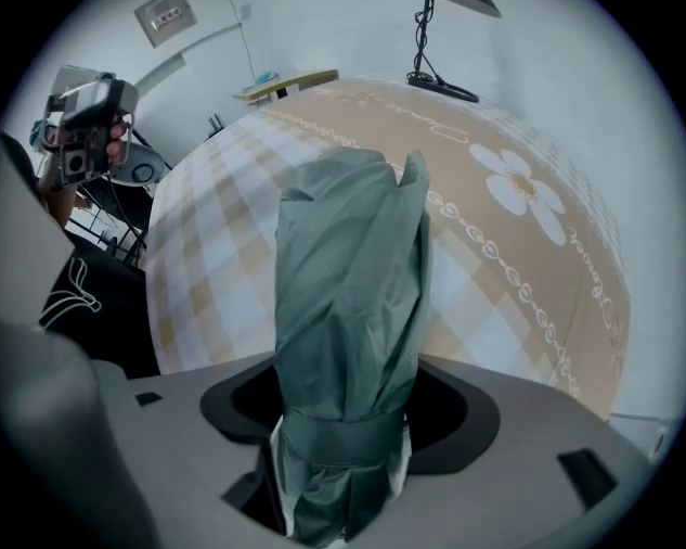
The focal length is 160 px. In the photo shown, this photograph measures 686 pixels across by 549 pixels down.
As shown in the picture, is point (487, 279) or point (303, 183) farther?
point (487, 279)

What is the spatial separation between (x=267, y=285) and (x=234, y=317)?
4.0 centimetres

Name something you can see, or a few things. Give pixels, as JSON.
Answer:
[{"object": "umbrella", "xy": [347, 291]}]

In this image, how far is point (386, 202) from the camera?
0.069 meters

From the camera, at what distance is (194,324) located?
0.404 ft

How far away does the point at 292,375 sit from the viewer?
62mm

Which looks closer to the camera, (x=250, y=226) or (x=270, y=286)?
(x=270, y=286)

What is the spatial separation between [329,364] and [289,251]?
0.050 meters

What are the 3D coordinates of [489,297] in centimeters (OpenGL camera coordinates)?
(11.9, -1.9, -10.7)

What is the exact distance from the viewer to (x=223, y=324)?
4.74 inches

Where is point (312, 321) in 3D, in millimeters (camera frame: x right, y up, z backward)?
(-12, -18, -62)

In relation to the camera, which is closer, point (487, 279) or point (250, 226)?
point (487, 279)

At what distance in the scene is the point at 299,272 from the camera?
66 millimetres

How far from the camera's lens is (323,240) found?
0.067m

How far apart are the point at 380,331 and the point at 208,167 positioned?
0.382 metres

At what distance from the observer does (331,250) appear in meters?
0.066

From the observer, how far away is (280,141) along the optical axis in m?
0.206
